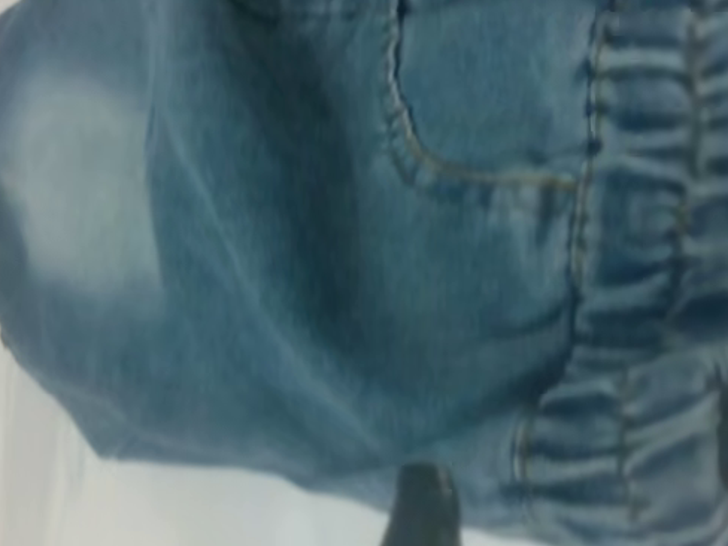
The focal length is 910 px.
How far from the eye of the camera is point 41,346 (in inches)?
16.13

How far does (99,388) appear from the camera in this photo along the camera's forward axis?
373 mm

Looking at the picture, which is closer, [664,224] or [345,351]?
[664,224]

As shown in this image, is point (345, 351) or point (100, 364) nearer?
point (345, 351)

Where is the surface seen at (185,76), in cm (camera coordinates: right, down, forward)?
(-5.3, -5.9, 27.2)

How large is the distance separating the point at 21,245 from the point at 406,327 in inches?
10.07

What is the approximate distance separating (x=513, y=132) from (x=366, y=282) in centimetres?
5.7

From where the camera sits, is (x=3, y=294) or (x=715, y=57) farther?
(x=3, y=294)

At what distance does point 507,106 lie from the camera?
0.208 m

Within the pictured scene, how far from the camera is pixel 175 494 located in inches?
16.74

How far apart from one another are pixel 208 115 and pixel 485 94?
9.0 cm

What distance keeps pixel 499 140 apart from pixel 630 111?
35mm

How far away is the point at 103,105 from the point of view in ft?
1.184

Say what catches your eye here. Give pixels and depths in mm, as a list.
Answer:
- back pocket (491, 96): 212 mm

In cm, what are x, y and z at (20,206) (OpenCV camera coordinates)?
(-15.7, -3.0, 41.4)

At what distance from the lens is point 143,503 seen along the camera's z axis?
44.5 cm

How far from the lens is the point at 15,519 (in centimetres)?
55.1

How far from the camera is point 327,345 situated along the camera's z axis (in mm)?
239
